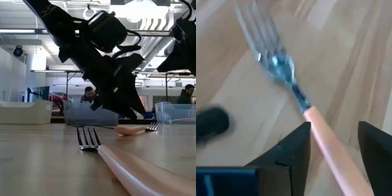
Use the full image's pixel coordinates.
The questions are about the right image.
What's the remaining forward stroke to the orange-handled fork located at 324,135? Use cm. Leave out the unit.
1.6
